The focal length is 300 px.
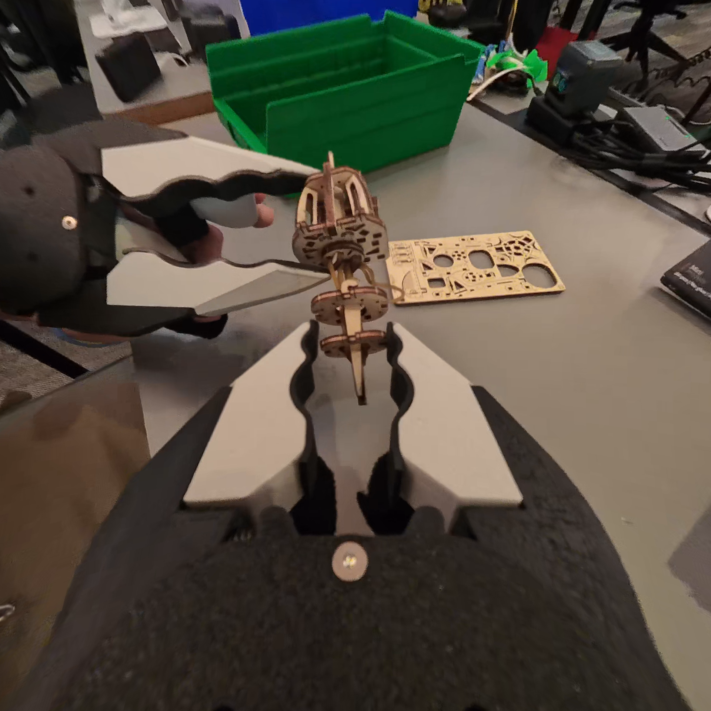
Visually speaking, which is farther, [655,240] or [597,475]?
[655,240]

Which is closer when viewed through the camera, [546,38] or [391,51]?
[391,51]

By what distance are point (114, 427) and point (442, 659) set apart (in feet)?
1.120

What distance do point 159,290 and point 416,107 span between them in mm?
394

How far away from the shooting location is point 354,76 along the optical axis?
481mm

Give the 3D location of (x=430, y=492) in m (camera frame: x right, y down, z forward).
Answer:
(0.017, 0.030, 0.066)

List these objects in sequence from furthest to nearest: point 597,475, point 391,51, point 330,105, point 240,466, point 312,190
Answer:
point 391,51 → point 330,105 → point 597,475 → point 312,190 → point 240,466

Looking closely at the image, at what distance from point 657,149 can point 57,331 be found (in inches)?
26.20

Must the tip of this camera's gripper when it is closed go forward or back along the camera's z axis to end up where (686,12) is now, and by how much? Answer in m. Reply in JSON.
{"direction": "forward", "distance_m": 1.629}

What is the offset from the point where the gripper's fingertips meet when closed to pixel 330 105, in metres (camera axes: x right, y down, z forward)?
(-0.026, -0.246, 0.159)

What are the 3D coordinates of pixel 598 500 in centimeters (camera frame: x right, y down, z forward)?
(16.1, 9.6, 19.8)

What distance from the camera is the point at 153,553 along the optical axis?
54 millimetres

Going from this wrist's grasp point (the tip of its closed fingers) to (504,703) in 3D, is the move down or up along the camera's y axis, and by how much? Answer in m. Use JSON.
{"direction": "down", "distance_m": 0.058}

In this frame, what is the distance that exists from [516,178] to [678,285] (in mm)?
225

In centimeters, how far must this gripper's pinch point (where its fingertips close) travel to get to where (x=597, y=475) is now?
20.1

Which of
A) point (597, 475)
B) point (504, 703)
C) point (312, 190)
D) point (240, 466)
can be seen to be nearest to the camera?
point (504, 703)

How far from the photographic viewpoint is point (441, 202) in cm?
37.0

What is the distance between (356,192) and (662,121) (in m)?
0.567

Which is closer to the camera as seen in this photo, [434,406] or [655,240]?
[434,406]

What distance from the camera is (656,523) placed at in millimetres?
190

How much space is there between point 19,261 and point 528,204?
451 mm

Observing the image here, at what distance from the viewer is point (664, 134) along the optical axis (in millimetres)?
395

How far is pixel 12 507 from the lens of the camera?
0.245 meters

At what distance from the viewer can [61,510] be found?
24.7 cm

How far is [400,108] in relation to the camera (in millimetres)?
356

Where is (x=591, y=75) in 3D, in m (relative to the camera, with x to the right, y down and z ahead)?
(0.297, -0.351, 0.375)

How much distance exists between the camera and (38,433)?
0.916ft
